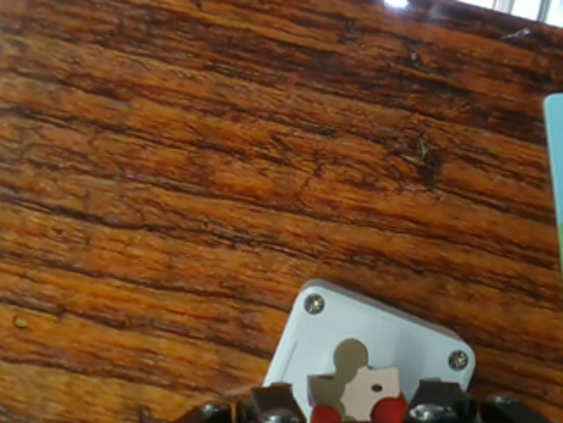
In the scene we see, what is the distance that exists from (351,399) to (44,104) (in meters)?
0.20

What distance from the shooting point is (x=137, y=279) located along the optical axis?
36.9 centimetres

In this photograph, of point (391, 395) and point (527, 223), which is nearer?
point (391, 395)

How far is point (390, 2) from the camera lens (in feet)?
1.19

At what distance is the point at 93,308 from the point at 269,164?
0.333ft

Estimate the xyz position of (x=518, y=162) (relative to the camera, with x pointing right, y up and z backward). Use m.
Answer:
(0.110, 0.023, -0.359)

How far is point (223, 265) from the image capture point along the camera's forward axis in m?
0.37

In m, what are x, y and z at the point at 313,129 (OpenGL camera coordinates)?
(0.014, 0.038, -0.365)

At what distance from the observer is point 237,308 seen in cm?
36.6

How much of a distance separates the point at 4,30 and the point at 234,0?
0.10 m

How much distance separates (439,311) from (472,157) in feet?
0.24

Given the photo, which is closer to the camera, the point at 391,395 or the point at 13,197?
the point at 391,395

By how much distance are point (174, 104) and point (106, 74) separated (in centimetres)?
3.4

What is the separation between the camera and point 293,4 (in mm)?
367

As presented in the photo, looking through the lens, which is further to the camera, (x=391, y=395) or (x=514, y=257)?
(x=514, y=257)

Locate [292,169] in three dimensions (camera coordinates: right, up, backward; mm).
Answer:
(5, 19, -366)

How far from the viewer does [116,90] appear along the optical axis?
0.37 meters

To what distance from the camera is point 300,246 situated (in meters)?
0.36

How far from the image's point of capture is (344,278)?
364mm

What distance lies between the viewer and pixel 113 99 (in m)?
0.37
